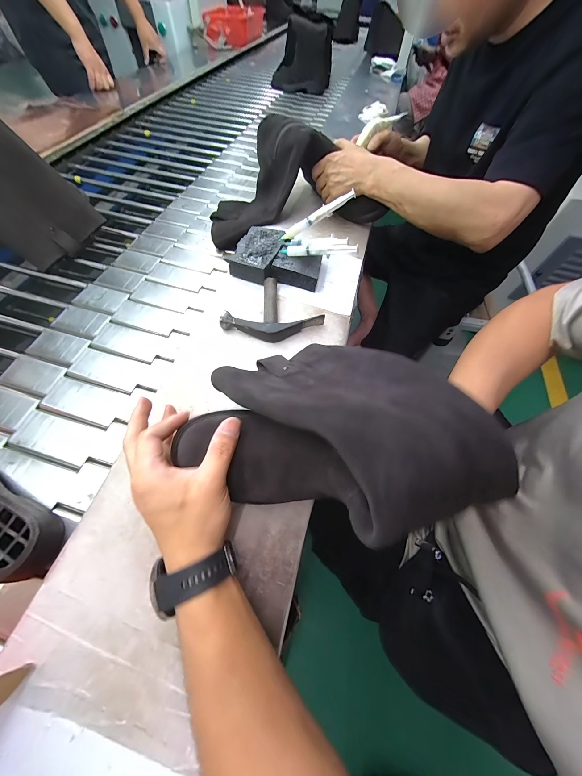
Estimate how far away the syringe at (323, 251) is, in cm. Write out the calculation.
Edges: (281, 251), (358, 249)
True span ≈ 13.7 cm
Span in pixels = √((358 - 281)² + (251 - 249)²) = 77 px
Focal length ≈ 260 px
Distance from the camera = focal length × true span / span in pixels = 260 × 13.7 / 77 = 46.3 cm
